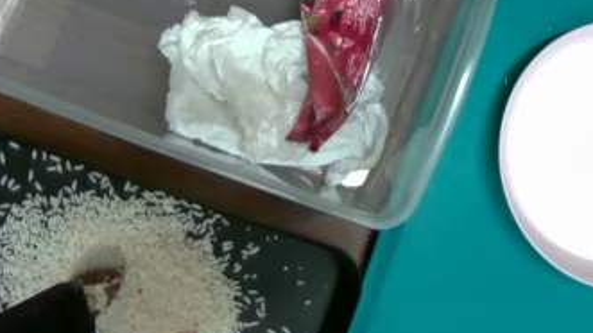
**Which of the surface at (117, 129) and the surface at (547, 129) is the camera farther from?**
Of the two, the surface at (117, 129) and the surface at (547, 129), the farther is the surface at (547, 129).

**Depth estimate for the surface at (42, 271), please.**
The depth of the surface at (42, 271) is 15.4 inches.

**From where this photo was taken, how far away is the surface at (81, 221)?**
The distance from the camera to the surface at (81, 221) is 15.4 inches.

